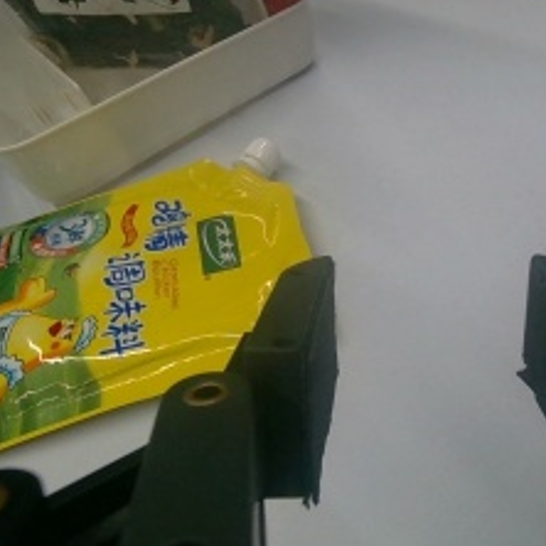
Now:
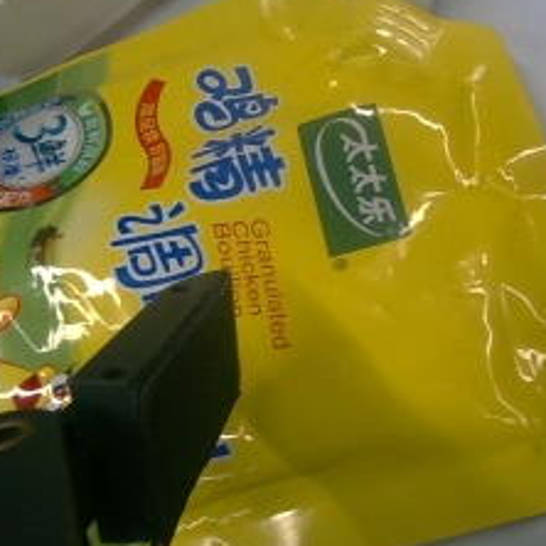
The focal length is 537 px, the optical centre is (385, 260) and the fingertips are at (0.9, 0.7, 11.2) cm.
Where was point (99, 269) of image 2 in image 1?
[96, 278]
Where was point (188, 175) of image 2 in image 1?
[144, 241]
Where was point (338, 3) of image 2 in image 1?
[225, 174]
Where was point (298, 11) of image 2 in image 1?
[207, 177]
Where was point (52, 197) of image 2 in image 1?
[76, 252]
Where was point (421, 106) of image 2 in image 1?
[256, 214]
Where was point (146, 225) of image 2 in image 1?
[121, 260]
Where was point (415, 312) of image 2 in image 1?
[237, 295]
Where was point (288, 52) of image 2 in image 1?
[199, 194]
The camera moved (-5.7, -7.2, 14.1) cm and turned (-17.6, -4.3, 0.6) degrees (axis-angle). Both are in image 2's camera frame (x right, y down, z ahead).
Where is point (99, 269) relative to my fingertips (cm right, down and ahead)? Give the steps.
In image 1: (96, 278)
Lens distortion: small
Without the rotation = (96, 278) rotated by (17.6, 4.3, -0.6) degrees = (136, 115)
Parallax in y = 115 - 269 = -154 px
Pixels from centre = 115 - 260 = -145 px
Depth = (focal length * move down - pixels from centre * move ahead) / parallax = (537 * (-7.2) - (-145) * 14.1) / (-154) = (-3866.4 - (-2044.5)) / (-154) = -1821.9 / (-154) = 11.8 cm
Right of the camera = (x - centre x) * depth / focal length = (99 - 385) * 11.8 / 537 = -6.3 cm
Down from the camera = (y - centre y) * depth / focal length = (269 - 260) * 11.8 / 537 = 0.2 cm
Offset = (right, down, depth) - fingertips = (-6.3, 0.2, 11.8) - (0.9, 0.7, 11.2) = (-7.2, -0.5, 0.6) cm
Between the fingers? no
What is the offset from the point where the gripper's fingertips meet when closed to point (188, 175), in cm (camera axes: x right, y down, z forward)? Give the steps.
In image 1: (144, 241)
Lens distortion: small
Without the rotation = (144, 241) rotated by (17.6, 4.3, -0.6) degrees = (178, 74)
Parallax in y = 74 - 175 = -101 px
Pixels from centre = 74 - 260 = -186 px
Depth = (focal length * move down - pixels from centre * move ahead) / parallax = (537 * (-7.2) - (-186) * 14.1) / (-101) = (-3866.4 - (-2622.6)) / (-101) = -1243.8 / (-101) = 12.3 cm
Right of the camera = (x - centre x) * depth / focal length = (188 - 385) * 12.3 / 537 = -4.5 cm
Down from the camera = (y - centre y) * depth / focal length = (175 - 260) * 12.3 / 537 = -1.9 cm
Offset = (right, down, depth) - fingertips = (-4.5, -1.9, 12.3) - (0.9, 0.7, 11.2) = (-5.4, -2.6, 1.1) cm
Between the fingers? no
